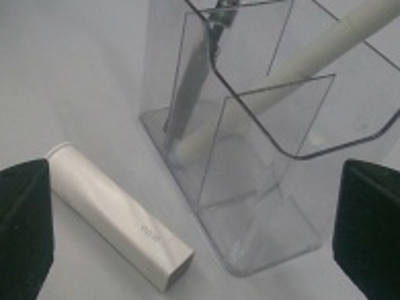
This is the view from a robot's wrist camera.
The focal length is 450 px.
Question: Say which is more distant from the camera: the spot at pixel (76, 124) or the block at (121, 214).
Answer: the spot at pixel (76, 124)

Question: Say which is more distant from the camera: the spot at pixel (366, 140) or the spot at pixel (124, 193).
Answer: the spot at pixel (124, 193)

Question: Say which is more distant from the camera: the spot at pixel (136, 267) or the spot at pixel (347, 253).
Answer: the spot at pixel (136, 267)

